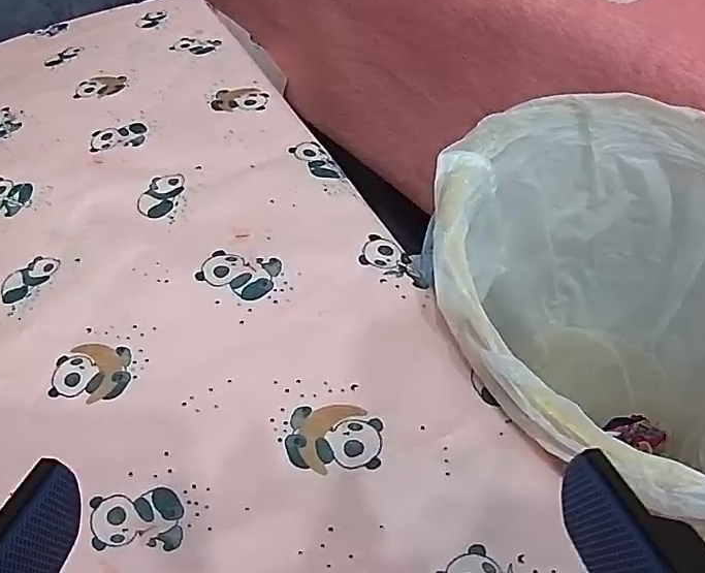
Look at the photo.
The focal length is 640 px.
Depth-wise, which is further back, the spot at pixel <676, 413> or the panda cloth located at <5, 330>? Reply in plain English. Of the spot at pixel <676, 413> and the panda cloth located at <5, 330>, the more remote from the camera is the spot at pixel <676, 413>.
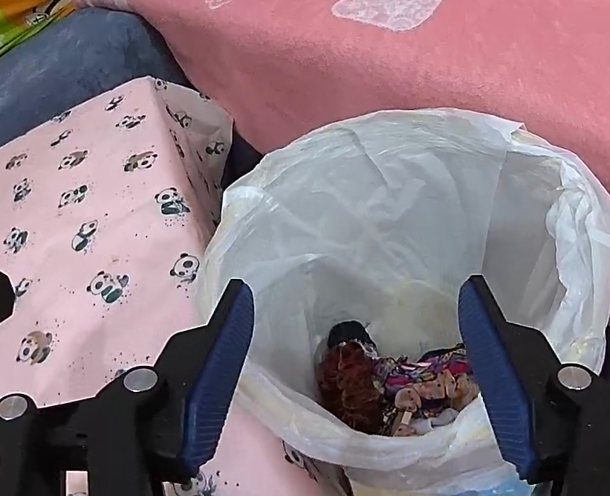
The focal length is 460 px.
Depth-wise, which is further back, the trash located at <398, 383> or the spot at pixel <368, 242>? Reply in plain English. Of the trash located at <398, 383> and the spot at pixel <368, 242>, the more remote from the camera is the spot at pixel <368, 242>.
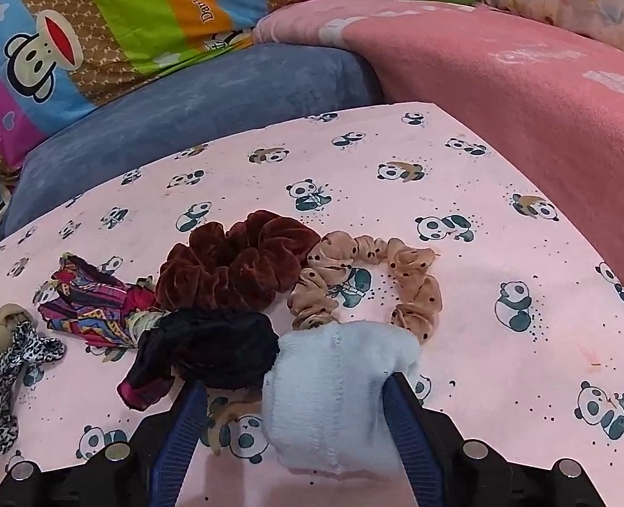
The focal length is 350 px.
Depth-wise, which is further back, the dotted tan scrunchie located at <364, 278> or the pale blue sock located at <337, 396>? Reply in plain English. Of the dotted tan scrunchie located at <364, 278> and the pale blue sock located at <337, 396>, the more remote from the camera is the dotted tan scrunchie.
